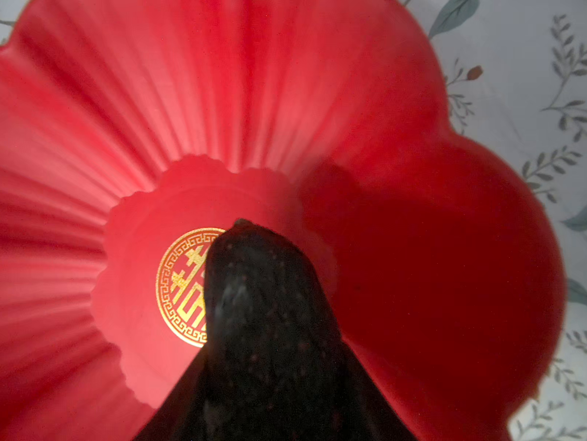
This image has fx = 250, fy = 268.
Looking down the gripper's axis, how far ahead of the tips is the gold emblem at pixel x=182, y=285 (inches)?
1.7 inches
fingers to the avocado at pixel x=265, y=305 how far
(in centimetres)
3.8 centimetres
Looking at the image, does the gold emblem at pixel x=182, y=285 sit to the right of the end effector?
no
